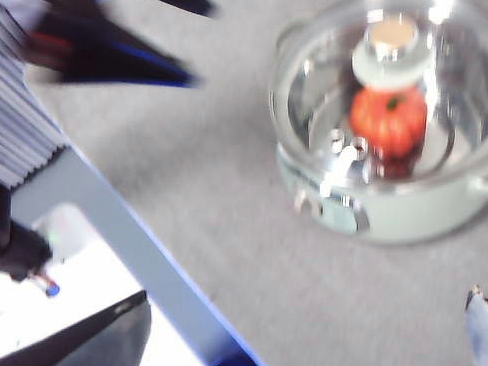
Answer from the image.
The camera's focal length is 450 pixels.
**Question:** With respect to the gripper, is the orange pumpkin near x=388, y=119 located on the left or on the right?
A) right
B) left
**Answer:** A) right

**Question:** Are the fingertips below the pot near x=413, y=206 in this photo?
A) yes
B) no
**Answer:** A) yes

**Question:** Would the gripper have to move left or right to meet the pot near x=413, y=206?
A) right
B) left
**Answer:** A) right

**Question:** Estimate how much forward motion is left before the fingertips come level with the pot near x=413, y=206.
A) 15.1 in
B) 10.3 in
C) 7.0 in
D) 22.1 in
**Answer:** B) 10.3 in

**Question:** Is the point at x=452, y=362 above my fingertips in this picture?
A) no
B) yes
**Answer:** A) no

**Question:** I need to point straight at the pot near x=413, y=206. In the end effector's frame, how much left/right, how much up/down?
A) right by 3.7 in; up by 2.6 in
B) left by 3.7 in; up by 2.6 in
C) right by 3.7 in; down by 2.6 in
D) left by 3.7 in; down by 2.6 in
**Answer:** C) right by 3.7 in; down by 2.6 in

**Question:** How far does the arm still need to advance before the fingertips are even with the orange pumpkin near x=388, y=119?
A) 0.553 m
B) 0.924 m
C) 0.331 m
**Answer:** C) 0.331 m

